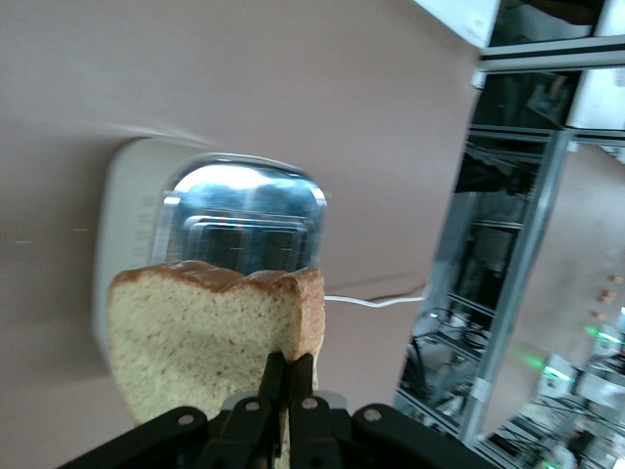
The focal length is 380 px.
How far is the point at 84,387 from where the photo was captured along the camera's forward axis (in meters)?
0.429

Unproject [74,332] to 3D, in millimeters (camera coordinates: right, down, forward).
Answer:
(-261, 105, 407)

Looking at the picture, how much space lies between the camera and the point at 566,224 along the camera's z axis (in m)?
1.443

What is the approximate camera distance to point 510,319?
1.382 m

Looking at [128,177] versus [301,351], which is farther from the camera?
[128,177]

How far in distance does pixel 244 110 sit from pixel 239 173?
0.207 meters

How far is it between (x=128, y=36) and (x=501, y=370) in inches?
62.69

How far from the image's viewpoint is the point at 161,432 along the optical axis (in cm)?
10.3

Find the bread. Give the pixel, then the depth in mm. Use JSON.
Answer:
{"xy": [201, 338], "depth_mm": 163}

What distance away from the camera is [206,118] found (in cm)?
43.2

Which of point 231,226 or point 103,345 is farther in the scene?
point 103,345

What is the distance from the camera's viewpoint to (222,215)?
279 millimetres

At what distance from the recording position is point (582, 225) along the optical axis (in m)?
1.571

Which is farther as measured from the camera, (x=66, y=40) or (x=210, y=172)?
(x=66, y=40)

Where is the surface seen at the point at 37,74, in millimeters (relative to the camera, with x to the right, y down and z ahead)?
(-243, -141, 327)

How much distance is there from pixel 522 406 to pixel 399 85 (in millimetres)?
1827

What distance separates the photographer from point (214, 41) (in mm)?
413

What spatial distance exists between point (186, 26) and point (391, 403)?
2.833 feet
